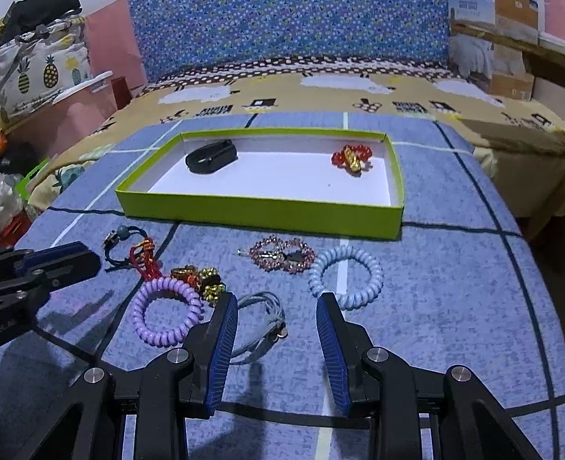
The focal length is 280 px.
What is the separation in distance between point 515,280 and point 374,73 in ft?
3.798

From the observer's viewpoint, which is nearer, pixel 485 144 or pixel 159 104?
pixel 485 144

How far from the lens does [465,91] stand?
864 millimetres

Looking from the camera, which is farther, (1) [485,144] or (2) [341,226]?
(1) [485,144]

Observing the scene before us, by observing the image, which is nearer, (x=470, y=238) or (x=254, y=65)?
(x=470, y=238)

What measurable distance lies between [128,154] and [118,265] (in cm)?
27.8

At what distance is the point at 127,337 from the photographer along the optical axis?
0.556 ft

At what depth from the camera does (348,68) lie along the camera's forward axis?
1118 millimetres

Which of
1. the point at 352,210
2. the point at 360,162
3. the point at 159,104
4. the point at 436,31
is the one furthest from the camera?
the point at 436,31

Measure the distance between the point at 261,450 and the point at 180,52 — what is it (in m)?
1.654

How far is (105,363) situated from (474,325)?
254mm

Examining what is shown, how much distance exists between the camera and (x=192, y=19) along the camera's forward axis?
1.125m

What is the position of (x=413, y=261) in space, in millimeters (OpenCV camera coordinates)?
(102, 25, 203)

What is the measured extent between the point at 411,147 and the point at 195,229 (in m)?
0.291

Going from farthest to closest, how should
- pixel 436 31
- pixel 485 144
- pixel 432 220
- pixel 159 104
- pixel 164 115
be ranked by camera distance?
pixel 436 31
pixel 159 104
pixel 164 115
pixel 485 144
pixel 432 220

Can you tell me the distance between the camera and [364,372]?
0.239 ft

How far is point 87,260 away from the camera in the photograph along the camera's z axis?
6.04 inches

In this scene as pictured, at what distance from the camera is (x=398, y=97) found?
75.9 cm

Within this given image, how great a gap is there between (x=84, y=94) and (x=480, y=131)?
136.6 cm

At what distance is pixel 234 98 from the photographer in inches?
32.83

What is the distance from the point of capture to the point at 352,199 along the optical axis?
0.267 meters

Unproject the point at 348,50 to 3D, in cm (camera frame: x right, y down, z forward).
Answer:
(33.8, -90.6, 120.5)

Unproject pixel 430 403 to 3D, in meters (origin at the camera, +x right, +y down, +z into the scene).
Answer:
(0.043, 0.049, 0.062)
